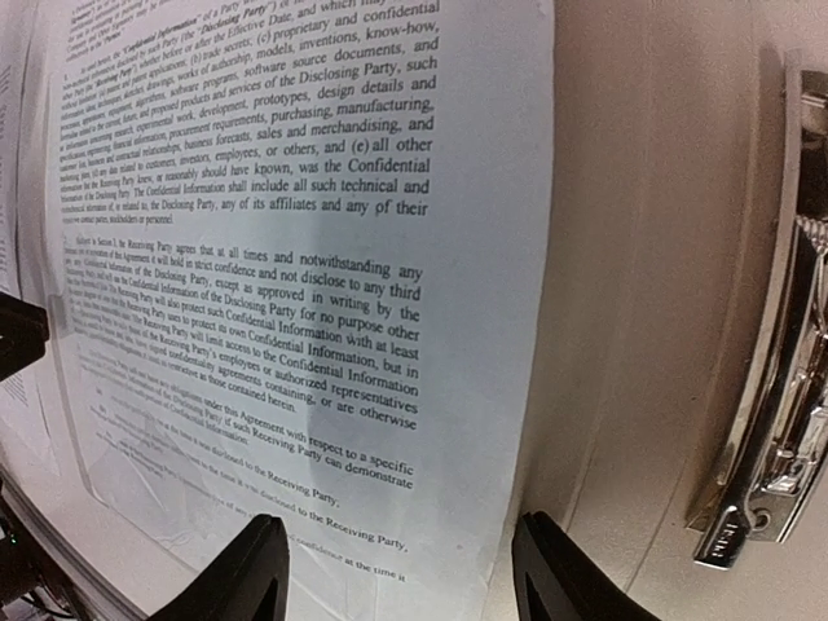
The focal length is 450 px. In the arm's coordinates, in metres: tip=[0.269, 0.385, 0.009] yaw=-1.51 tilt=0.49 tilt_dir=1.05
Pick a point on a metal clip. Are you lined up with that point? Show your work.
Metal clip: pixel (771, 459)
Where the gripper would land: (421, 509)
Error right in the picture ≈ 0.080 m
Error up in the picture ≈ 0.024 m
Picture right, in the arm's axes = (cos(yaw), sin(yaw)) = (cos(-1.51), sin(-1.51)) = (0.061, -0.998)
Picture up, in the arm's axes = (-sin(yaw), cos(yaw)) = (0.998, 0.061)
Move = error right × picture right + error up × picture up = 0.080 × (0.061, -0.998) + 0.024 × (0.998, 0.061) = (0.029, -0.078) m
New position = tip + move = (0.269, 0.385) + (0.029, -0.078) = (0.298, 0.307) m
Distance to move = √(0.029² + (-0.078)²) = 0.083 m
Lined up (within 0.02 m)? 0.083 ≥ 0.02, so no
